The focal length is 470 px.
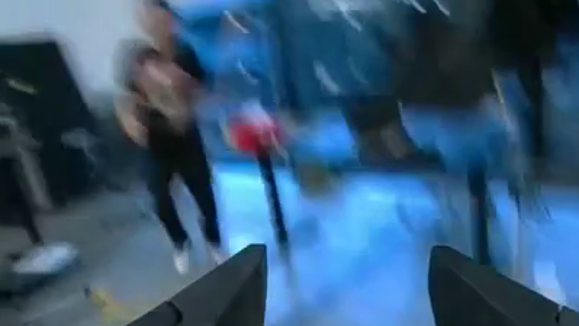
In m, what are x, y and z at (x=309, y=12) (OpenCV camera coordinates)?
(0.147, -1.075, 3.395)

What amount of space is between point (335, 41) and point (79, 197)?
254.2 centimetres

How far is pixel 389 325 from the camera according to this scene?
2.188 m

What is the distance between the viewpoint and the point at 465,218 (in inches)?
92.65

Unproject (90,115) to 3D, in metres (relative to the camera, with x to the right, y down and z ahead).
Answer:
(-1.712, -0.410, 4.110)

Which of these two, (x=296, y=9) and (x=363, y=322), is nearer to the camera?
(x=363, y=322)

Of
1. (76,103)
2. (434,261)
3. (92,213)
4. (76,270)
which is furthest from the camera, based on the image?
(92,213)

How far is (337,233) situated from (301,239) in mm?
259

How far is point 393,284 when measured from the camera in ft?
8.322

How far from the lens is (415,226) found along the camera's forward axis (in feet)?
9.907

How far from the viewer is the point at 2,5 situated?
4.220m

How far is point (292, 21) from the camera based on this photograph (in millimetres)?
3466

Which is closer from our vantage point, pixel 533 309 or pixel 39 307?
pixel 533 309

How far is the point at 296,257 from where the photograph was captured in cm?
302.9

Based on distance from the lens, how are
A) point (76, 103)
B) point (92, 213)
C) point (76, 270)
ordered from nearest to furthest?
point (76, 270) → point (76, 103) → point (92, 213)

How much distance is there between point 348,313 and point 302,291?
36.0 centimetres

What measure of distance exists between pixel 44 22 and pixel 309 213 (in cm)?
295.7

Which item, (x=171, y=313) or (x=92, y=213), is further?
(x=92, y=213)

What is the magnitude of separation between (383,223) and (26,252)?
2620 millimetres

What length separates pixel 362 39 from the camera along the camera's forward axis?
10.734 feet

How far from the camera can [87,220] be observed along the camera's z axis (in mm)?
4281

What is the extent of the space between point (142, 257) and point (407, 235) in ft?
6.181

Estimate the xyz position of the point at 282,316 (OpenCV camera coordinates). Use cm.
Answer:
(-3.7, 79.6, 239.9)
